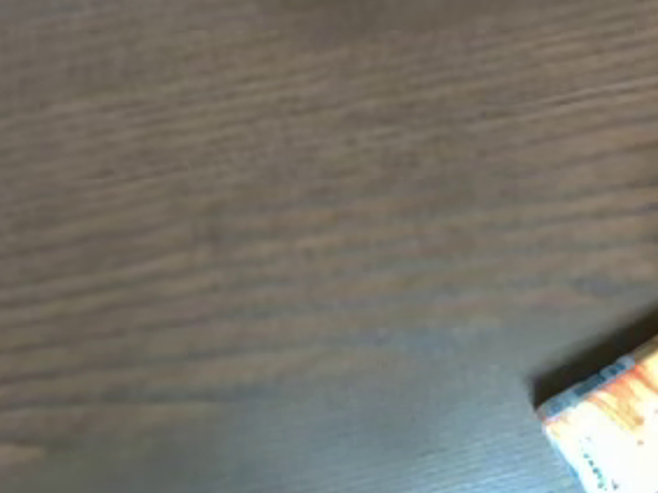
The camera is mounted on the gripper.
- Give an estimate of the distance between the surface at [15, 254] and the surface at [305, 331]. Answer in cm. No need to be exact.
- 13 cm
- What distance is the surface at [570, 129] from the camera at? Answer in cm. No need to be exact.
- 33 cm
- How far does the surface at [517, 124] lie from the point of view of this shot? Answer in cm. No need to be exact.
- 33 cm
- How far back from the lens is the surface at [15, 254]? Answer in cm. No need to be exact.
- 35 cm
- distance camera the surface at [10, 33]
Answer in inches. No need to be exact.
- 14 in
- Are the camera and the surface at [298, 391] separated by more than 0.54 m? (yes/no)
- no
